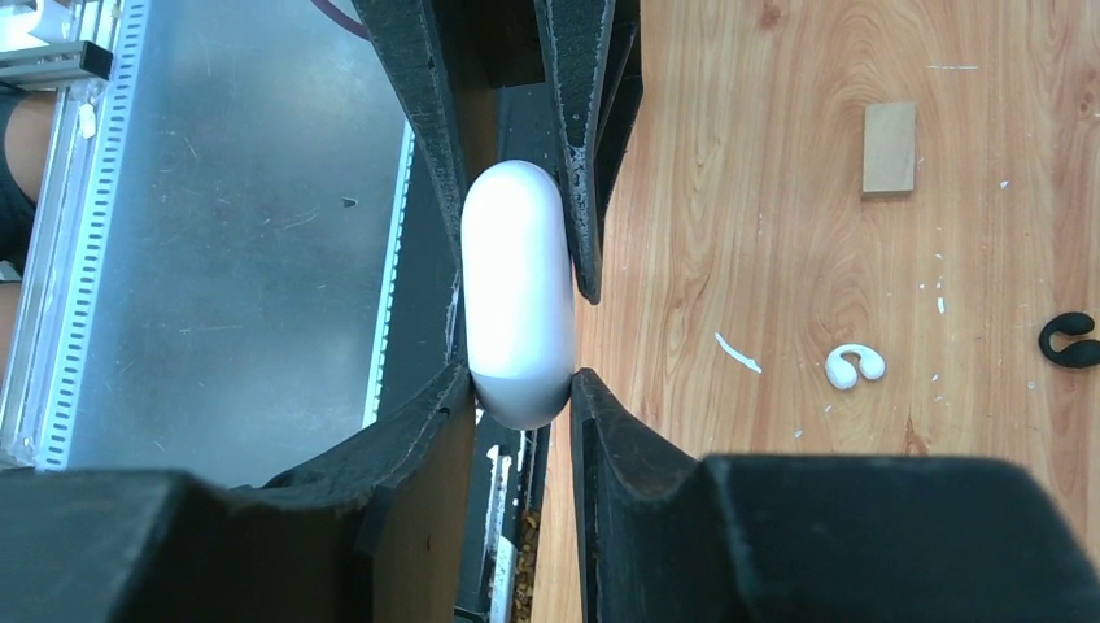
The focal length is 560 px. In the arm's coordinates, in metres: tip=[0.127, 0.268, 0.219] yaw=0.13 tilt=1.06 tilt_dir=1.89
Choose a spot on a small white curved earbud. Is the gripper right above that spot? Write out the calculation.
Small white curved earbud: pixel (842, 375)
Where the gripper would land: (522, 375)
Offset right in the picture ~ 0.108 m
Offset up in the picture ~ 0.004 m
Picture right, in the arm's axes = (cos(yaw), sin(yaw)) = (cos(0.13), sin(0.13)) = (0.992, 0.130)
Picture up, in the arm's axes = (-sin(yaw), cos(yaw)) = (-0.130, 0.992)
Move = offset right * picture right + offset up * picture up = 0.108 * (0.992, 0.130) + 0.004 * (-0.130, 0.992) = (0.107, 0.018) m
New position = tip + move = (0.127, 0.268) + (0.107, 0.018) = (0.234, 0.286) m
Distance to move = sqrt(0.107**2 + 0.018**2) = 0.109 m
Lined up (within 0.02 m)? 0.109 >= 0.02, so no
